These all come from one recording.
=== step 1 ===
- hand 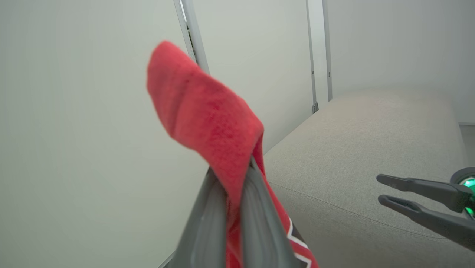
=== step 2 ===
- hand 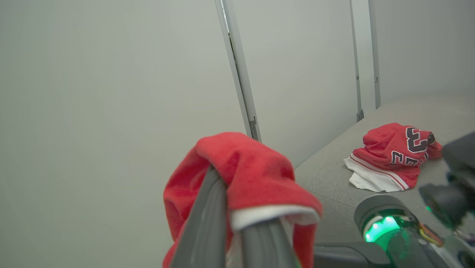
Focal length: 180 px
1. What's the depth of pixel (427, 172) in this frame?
410 millimeters
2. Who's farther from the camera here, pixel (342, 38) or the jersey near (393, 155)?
Pixel (342, 38)
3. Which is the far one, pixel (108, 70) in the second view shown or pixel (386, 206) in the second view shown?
Pixel (108, 70) in the second view shown
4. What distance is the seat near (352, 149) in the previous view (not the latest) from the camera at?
565 millimeters
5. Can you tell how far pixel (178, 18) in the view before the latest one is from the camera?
629 millimeters
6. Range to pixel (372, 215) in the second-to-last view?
374 millimeters
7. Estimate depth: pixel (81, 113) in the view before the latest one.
463 millimeters
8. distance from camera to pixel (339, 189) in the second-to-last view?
445 millimeters
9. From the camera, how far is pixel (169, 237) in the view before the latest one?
688 millimeters
